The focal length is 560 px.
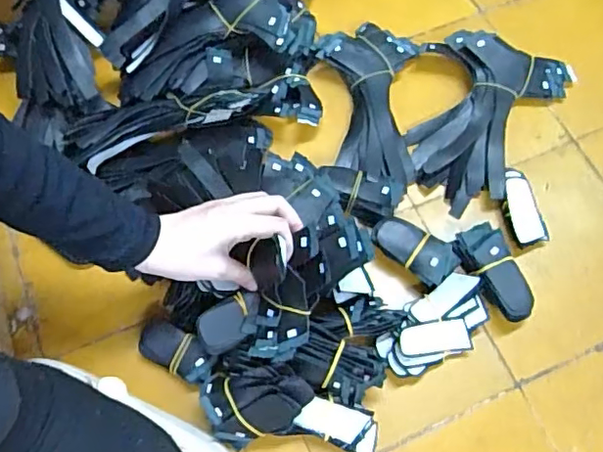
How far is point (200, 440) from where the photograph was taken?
473mm

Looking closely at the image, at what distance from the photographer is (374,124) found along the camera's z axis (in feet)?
2.040

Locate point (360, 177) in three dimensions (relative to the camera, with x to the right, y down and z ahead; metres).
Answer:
(0.059, -0.049, 0.566)

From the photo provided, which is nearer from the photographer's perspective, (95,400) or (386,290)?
(95,400)

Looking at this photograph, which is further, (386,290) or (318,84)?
(318,84)

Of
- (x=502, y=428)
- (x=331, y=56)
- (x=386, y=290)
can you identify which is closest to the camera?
(x=502, y=428)

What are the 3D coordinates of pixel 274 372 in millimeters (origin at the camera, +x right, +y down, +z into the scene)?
(-23, 122, 472)

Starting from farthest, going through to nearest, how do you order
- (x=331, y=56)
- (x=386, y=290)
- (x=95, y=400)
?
(x=331, y=56), (x=386, y=290), (x=95, y=400)

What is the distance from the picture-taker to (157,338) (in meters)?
0.517

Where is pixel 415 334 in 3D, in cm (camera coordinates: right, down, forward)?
(10.2, 9.7, 50.6)

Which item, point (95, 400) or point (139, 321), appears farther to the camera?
point (139, 321)

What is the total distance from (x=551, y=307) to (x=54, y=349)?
0.480 m

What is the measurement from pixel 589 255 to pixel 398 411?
257mm

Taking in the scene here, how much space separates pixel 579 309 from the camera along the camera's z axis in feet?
1.805

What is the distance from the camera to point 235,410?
47.0 cm

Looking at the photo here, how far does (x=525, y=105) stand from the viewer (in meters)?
0.621

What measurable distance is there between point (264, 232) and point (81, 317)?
223mm

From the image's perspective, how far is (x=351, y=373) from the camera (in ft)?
1.546

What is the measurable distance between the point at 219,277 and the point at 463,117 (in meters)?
0.325

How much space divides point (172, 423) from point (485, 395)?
281 millimetres

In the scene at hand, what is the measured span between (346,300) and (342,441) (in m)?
0.123

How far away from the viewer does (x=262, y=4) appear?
596mm

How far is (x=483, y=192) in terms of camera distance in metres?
0.591
